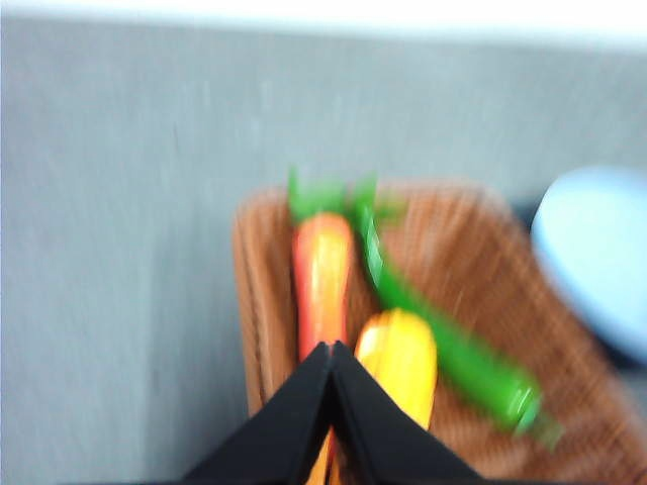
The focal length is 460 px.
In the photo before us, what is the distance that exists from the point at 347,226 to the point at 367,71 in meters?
0.397

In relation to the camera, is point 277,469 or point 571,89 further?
point 571,89

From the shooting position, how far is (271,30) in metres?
0.691

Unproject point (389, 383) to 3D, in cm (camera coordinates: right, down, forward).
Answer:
(2.9, 7.6, 24.6)

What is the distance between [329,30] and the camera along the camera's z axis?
0.715 metres

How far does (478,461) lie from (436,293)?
128 millimetres

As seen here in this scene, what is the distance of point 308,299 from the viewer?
0.933ft

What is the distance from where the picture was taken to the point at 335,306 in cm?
28.5

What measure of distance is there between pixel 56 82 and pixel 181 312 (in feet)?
1.194

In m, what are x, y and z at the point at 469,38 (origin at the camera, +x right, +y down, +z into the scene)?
(0.220, -0.336, 0.763)

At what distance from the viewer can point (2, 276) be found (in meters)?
0.331

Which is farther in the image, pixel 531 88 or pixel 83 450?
pixel 531 88

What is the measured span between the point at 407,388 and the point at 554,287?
0.439ft

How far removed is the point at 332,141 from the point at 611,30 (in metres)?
0.622

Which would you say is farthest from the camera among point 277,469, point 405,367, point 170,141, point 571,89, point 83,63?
point 571,89

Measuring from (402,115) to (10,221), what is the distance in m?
0.427

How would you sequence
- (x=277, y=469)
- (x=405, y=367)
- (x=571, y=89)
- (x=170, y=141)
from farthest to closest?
(x=571, y=89), (x=170, y=141), (x=405, y=367), (x=277, y=469)

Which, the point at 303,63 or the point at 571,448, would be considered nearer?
the point at 571,448

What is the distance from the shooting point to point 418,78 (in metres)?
0.652

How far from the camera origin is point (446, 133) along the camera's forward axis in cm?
56.2

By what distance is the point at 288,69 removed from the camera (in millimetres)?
622

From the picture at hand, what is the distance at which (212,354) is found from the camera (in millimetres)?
312

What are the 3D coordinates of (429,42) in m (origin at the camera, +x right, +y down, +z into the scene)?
(0.148, -0.319, 0.739)
